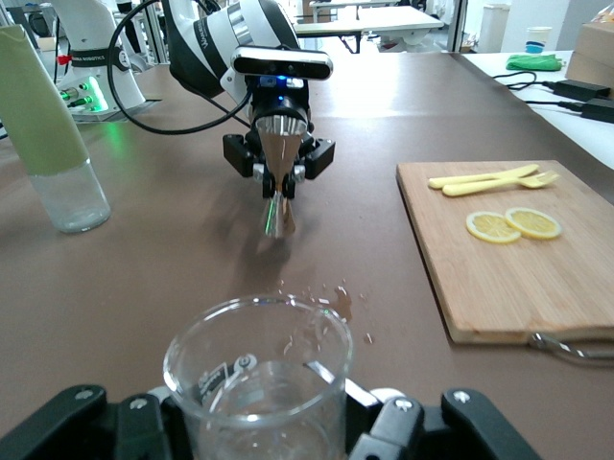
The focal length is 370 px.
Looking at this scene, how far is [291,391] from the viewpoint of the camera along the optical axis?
5.74 inches

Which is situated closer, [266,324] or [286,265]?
[266,324]

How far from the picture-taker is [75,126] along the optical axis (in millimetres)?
451

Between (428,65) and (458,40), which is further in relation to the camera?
(458,40)

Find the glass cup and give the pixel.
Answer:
(256, 382)

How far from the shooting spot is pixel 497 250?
38.1cm

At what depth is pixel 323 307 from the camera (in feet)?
1.160

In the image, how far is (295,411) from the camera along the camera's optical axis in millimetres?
101

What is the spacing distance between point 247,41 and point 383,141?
338 millimetres

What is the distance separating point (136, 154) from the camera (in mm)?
702

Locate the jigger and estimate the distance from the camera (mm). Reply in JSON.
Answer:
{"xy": [279, 162], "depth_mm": 346}

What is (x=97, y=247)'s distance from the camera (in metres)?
0.454

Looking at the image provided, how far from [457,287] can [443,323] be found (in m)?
0.037

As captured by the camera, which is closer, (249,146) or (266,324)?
(266,324)

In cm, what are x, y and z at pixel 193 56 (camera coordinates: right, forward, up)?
(-14.2, 44.9, 21.4)

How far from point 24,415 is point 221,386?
247 millimetres

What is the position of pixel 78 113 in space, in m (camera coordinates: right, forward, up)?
(-0.555, 0.881, 0.284)

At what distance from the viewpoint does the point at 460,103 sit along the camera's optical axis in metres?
0.866

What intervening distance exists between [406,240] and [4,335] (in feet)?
1.368
